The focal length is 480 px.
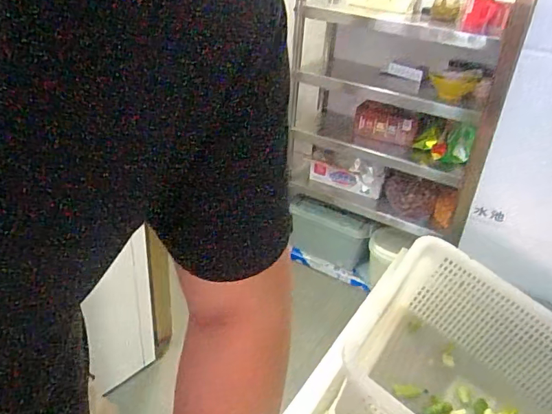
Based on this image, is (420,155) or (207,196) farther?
(420,155)

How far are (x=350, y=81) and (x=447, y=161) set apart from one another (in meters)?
0.52

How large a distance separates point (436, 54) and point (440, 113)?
19.7 centimetres

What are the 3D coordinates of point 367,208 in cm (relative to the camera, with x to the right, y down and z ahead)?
(38.2, 0.7, 201.1)

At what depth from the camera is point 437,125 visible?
169.5 cm

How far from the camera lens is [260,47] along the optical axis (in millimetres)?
312

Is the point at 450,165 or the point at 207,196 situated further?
the point at 450,165

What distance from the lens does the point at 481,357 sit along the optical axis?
2.574ft

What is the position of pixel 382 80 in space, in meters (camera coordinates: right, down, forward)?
(0.395, -0.468, 1.792)

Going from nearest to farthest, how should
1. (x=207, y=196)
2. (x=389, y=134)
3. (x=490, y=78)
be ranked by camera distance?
(x=207, y=196), (x=490, y=78), (x=389, y=134)

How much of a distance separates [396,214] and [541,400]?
1.22 m

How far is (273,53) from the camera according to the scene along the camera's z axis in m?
0.31

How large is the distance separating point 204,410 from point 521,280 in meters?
0.85

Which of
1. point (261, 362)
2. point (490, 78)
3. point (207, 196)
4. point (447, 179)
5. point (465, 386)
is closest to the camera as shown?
point (207, 196)

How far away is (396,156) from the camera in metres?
1.79

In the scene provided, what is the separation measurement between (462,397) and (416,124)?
48.07 inches

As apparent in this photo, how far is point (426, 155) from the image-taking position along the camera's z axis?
1.72m

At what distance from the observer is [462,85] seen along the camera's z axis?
1.54m

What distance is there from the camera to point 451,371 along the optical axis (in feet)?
2.41

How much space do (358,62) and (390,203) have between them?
566 mm

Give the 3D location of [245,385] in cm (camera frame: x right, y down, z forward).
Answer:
(-2.8, 16.0, 42.8)

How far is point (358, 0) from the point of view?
177.7 centimetres

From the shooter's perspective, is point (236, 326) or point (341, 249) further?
point (341, 249)
